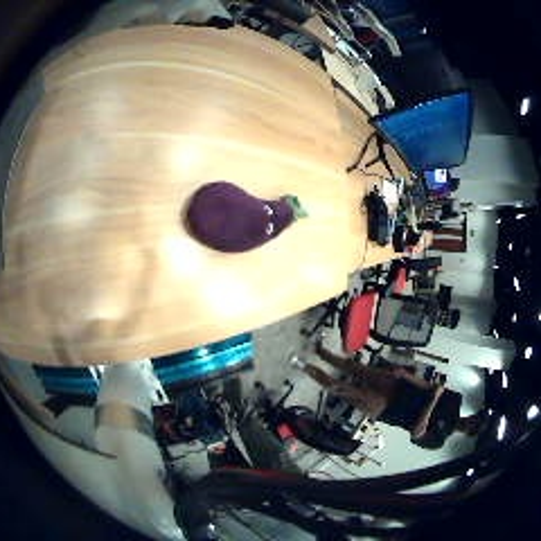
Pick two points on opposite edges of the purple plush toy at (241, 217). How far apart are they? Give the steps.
Actual span ≈ 7.5 cm
Opposite edges: (233, 252), (247, 192)
Span in the image = √((247 - 233)² + (252 - 192)²) = 62 px
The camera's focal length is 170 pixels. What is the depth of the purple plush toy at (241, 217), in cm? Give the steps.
Depth = focal length × actual span / span in the image = 170 × 7.5 / 62 = 20.6 cm
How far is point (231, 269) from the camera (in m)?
0.265
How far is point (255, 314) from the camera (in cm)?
29.8
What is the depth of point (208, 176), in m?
0.232
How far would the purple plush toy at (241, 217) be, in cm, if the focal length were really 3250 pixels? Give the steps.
Depth = focal length × actual span / span in the image = 3250 × 7.5 / 62 = 393.1 cm
